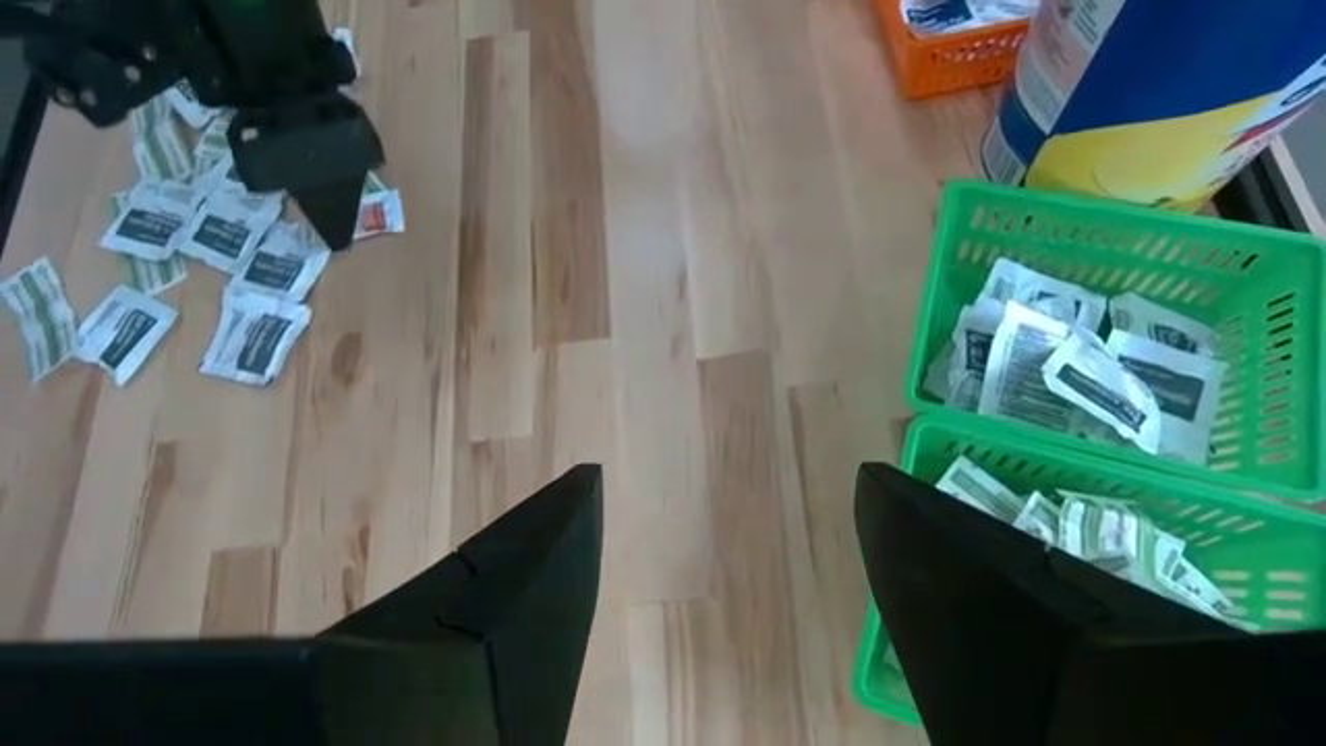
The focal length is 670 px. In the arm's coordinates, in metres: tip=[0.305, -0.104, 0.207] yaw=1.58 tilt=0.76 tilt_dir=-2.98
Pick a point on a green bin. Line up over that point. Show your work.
Green bin: pixel (1231, 272)
Spot straight below the gripper: (766, 591)
Offset right in the image ≈ 0.213 m
Offset up in the image ≈ 0.131 m
Image right, in the arm's axes = (cos(yaw), sin(yaw)) = (cos(1.58), sin(1.58)) = (-0.009, 1.000)
Image up, in the arm's axes = (-sin(yaw), cos(yaw)) = (-1.000, -0.009)
Move = offset right × image right + offset up × image up = 0.213 × (-0.009, 1.000) + 0.131 × (-1.000, -0.009) = (-0.133, 0.212) m
New position = tip + move = (0.305, -0.104) + (-0.133, 0.212) = (0.172, 0.108) m
Distance to move = √((-0.133)² + 0.212²) = 0.250 m
Lined up to begin with (within 0.02 m)? 0.250 ≥ 0.02, so no
